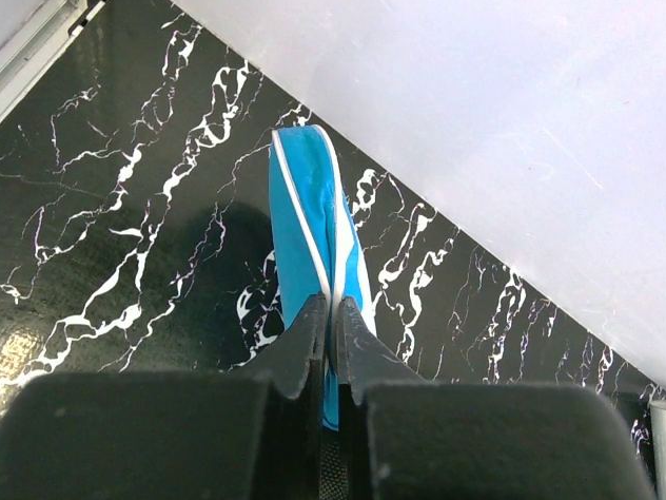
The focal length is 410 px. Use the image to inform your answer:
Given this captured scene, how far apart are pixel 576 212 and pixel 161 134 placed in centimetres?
36.5

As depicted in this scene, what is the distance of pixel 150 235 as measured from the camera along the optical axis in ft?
1.063

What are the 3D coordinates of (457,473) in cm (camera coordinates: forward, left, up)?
(2.9, -0.9, -1.6)

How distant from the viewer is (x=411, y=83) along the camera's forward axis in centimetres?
31.7

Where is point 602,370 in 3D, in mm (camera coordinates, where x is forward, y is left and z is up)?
(575, -384, -172)

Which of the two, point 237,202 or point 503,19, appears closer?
point 503,19

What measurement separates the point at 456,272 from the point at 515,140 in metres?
0.184

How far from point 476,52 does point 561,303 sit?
39.2 cm

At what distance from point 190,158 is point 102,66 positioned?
0.093m

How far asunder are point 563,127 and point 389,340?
0.800ft

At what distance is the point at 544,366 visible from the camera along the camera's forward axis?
52.1cm

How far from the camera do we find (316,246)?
0.485 ft

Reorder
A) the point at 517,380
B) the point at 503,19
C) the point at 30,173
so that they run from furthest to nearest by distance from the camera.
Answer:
the point at 517,380, the point at 30,173, the point at 503,19

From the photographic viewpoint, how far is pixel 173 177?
0.336 meters

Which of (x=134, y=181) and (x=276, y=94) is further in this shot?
(x=276, y=94)

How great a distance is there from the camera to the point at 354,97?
35.9cm

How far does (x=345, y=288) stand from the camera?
0.143 m

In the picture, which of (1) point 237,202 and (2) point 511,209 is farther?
(2) point 511,209

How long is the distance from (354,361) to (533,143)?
0.295m

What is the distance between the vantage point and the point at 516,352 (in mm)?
500

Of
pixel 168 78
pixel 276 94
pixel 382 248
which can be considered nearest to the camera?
pixel 168 78

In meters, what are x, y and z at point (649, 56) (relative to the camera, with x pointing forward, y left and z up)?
(0.223, -0.174, 0.106)

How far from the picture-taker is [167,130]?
0.338 meters
